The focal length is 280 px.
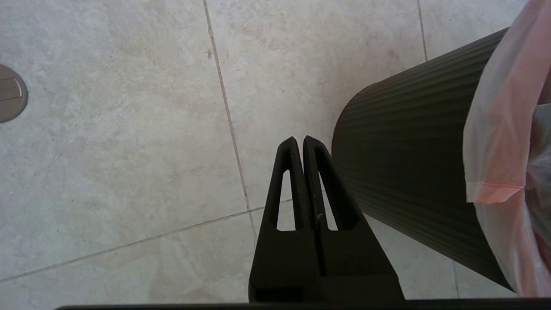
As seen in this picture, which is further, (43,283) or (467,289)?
(467,289)

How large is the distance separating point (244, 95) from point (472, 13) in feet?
1.30

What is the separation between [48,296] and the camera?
0.29 metres

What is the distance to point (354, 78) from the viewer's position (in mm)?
387

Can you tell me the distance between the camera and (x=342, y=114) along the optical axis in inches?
14.70

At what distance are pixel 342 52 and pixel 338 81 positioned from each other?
39mm

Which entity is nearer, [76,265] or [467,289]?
[76,265]

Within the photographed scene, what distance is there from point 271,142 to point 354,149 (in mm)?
103

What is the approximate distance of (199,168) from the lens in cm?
33.4

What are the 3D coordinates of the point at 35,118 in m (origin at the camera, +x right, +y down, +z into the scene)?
(-0.241, -0.040, 0.281)

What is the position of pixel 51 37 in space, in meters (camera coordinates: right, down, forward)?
(-0.226, -0.122, 0.281)

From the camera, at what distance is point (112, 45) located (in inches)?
11.75

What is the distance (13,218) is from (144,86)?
0.609 feet

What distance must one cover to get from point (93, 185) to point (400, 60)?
0.43 metres

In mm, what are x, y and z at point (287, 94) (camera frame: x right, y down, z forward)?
(16, -82, 361)

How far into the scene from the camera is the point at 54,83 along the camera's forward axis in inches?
11.18

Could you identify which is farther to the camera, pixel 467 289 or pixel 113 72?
pixel 467 289

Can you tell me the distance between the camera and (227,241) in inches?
13.66

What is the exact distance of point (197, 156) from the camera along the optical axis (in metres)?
0.33

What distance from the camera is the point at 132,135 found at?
1.015 ft

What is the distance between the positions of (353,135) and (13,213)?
1.189ft
